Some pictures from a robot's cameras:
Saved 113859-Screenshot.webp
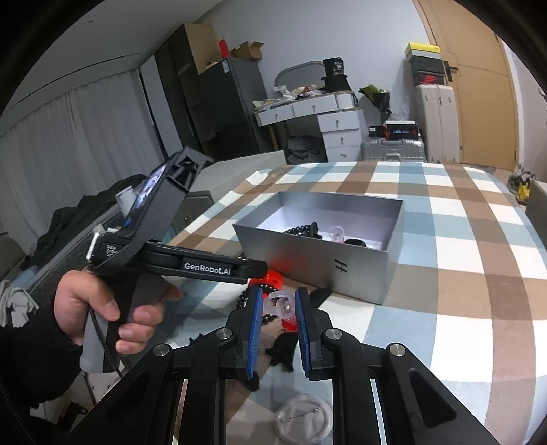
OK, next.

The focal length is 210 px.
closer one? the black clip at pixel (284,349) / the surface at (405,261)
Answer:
black clip at pixel (284,349)
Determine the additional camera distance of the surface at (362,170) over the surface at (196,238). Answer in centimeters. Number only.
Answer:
9.2
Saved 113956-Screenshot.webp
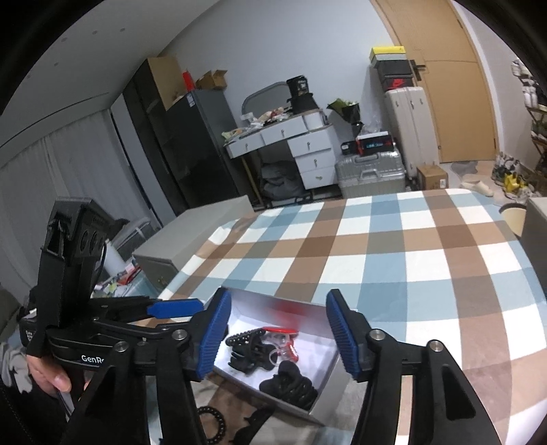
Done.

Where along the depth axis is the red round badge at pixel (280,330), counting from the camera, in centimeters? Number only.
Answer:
21.1
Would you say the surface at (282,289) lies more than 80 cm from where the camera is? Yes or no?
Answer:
no
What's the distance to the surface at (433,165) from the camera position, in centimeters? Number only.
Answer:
113.7
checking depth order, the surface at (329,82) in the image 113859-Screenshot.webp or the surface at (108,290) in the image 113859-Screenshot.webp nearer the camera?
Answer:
surface at (108,290) in the image 113859-Screenshot.webp
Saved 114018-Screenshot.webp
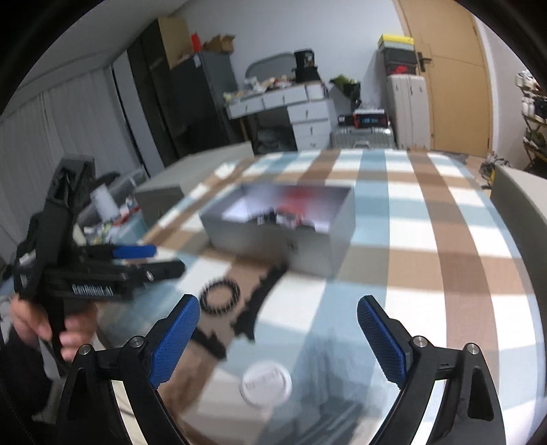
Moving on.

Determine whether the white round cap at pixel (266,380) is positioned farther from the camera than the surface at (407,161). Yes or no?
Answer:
no
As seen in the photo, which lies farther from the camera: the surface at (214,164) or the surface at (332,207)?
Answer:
surface at (214,164)
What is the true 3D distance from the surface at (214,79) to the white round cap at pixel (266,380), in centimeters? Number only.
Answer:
233.2
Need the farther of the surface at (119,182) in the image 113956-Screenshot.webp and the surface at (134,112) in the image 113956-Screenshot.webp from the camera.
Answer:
surface at (119,182) in the image 113956-Screenshot.webp
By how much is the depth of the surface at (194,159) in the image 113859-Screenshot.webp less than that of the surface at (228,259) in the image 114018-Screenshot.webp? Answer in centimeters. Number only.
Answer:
13.1
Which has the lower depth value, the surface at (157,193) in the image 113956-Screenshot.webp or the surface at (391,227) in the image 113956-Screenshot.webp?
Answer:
surface at (391,227) in the image 113956-Screenshot.webp
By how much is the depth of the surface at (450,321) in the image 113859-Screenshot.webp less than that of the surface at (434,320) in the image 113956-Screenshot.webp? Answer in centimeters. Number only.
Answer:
4.1
